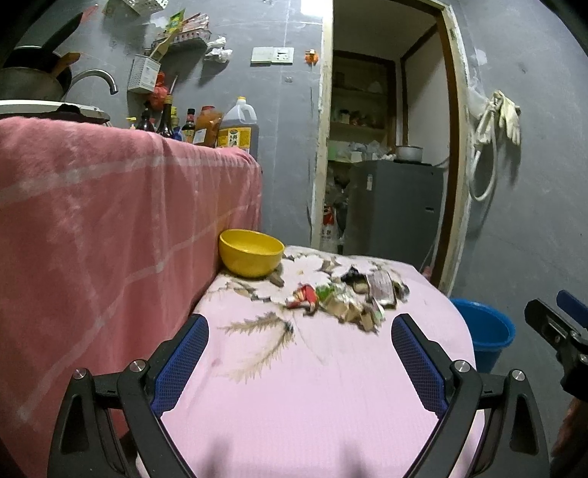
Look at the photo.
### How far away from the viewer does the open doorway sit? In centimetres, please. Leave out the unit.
202.7

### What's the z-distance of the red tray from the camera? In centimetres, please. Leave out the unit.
No red tray visible

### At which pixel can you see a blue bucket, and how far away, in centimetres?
(x=487, y=334), 45.7 cm

